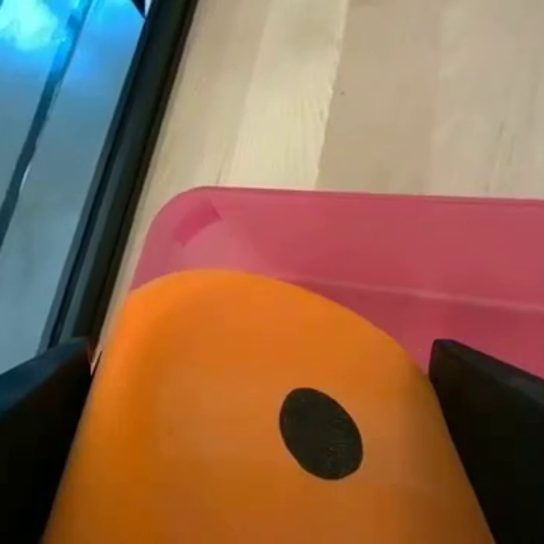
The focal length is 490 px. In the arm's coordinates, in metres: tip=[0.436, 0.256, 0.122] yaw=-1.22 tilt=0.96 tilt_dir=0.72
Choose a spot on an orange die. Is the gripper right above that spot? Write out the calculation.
Orange die: pixel (245, 416)
Spot straight below the gripper: (250, 361)
Error right in the picture ≈ 0.007 m
Error up in the picture ≈ -0.018 m
Picture right, in the arm's axes = (cos(yaw), sin(yaw)) = (cos(-1.22), sin(-1.22)) = (0.344, -0.939)
Picture up, in the arm's axes = (-sin(yaw), cos(yaw)) = (0.939, 0.344)
Move = error right × picture right + error up × picture up = 0.007 × (0.344, -0.939) + (-0.018) × (0.939, 0.344) = (-0.014, -0.013) m
Target = tip + move = (0.436, 0.256) + (-0.014, -0.013) = (0.422, 0.243) m
Distance to move = √((-0.014)² + (-0.013)²) = 0.019 m
Lined up (within 0.02 m)? 0.019 < 0.02, so yes
